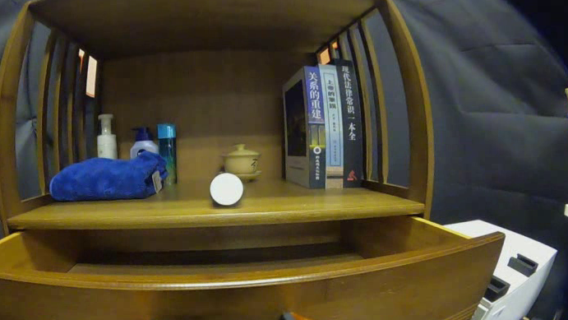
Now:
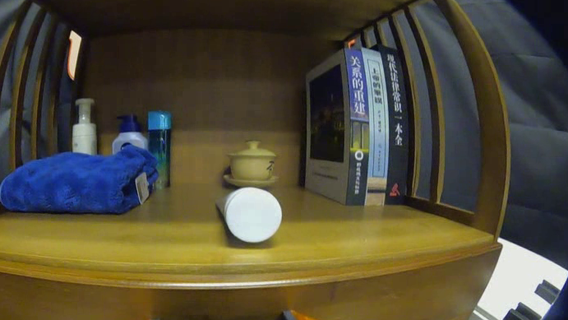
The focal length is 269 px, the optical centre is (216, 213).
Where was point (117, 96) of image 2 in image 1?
[131, 111]
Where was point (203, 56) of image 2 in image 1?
[206, 77]
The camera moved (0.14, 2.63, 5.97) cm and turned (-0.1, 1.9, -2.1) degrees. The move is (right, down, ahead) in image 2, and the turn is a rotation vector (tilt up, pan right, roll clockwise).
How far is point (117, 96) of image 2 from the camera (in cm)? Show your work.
Same point in image 1: (131, 111)
Lens distortion: too large to triangulate
Estimated depth ≈ 50.1 cm
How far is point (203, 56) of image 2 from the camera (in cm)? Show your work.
Same point in image 1: (206, 77)
Lens distortion: too large to triangulate
Estimated depth ≈ 48.5 cm
